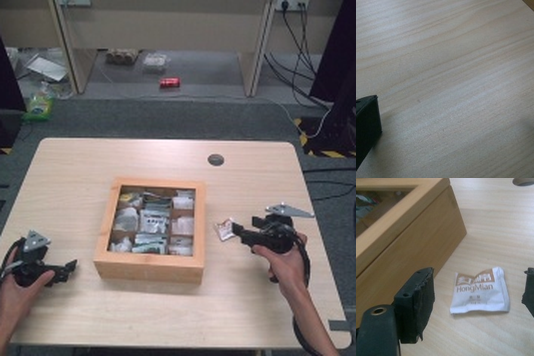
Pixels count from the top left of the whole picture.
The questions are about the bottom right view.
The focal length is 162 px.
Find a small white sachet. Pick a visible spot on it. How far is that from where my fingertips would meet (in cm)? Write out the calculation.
Where the fingertips would meet: at (477, 276), depth: about 11.2 cm
Small white sachet: at (480, 292), depth: about 15.8 cm
Forward = object depth - fingertip depth = 15.8 - 11.2 = 4.6 cm
Right of the fingertips: about 0.6 cm
Down from the fingertips: about 1.9 cm
Total distance = sqrt(forward^2 + right^2 + down^2) = sqrt(4.6^2 + 0.6^2 + 1.9^2) = 5.0 cm
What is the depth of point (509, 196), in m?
0.270
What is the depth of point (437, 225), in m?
0.183
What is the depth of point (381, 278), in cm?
14.2
